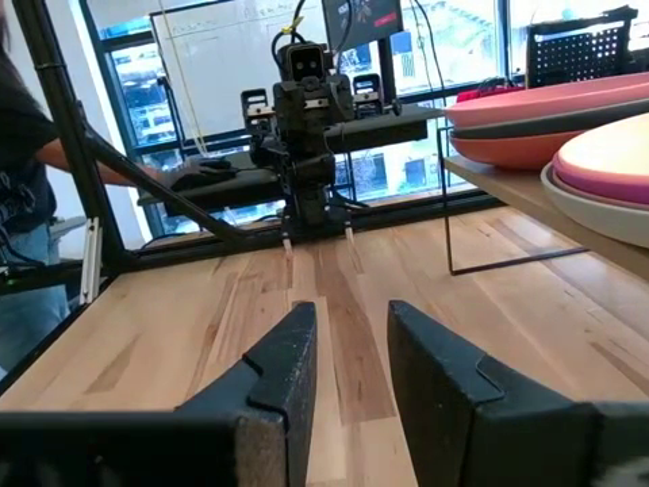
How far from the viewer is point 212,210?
1093mm

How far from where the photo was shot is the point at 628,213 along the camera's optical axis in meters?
0.190

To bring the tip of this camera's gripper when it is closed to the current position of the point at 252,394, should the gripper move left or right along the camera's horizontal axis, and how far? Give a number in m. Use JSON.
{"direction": "left", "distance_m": 0.018}

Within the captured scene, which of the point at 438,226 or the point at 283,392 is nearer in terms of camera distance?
the point at 283,392

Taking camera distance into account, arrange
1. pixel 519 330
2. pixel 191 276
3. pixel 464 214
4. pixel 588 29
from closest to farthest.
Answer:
1. pixel 519 330
2. pixel 191 276
3. pixel 464 214
4. pixel 588 29

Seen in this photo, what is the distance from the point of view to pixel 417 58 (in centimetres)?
347.0

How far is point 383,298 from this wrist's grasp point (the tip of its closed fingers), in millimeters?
428

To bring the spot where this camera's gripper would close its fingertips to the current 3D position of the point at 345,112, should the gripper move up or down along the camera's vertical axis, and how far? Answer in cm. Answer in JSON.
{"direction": "up", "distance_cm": 19.0}

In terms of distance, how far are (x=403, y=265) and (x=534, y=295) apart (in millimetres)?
176

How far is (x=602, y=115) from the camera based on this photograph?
0.312 metres

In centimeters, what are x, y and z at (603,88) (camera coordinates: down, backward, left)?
(-14.3, -40.8, -25.7)

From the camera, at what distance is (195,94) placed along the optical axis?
3.283 meters

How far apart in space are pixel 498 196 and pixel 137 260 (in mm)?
635

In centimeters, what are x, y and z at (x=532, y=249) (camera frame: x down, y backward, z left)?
(0.8, -59.0, -27.6)

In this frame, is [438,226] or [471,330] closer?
[471,330]

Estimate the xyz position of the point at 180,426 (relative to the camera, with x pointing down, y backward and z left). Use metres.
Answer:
(0.014, -0.034, 0.011)

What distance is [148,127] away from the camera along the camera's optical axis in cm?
350.9

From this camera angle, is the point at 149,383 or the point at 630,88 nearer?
the point at 630,88

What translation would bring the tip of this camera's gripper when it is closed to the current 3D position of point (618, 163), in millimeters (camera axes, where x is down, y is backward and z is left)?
(-69, -168, -176)

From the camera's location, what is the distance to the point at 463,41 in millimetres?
3422

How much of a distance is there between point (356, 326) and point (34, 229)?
0.670m

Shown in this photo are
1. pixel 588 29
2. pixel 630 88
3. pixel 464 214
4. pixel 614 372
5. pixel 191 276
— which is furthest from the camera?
pixel 588 29

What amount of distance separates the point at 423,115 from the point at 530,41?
1.631 m

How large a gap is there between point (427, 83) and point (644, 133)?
3484 mm

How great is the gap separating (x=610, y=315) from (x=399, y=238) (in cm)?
33.6

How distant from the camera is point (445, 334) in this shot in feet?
0.280

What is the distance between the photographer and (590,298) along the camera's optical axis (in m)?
0.455
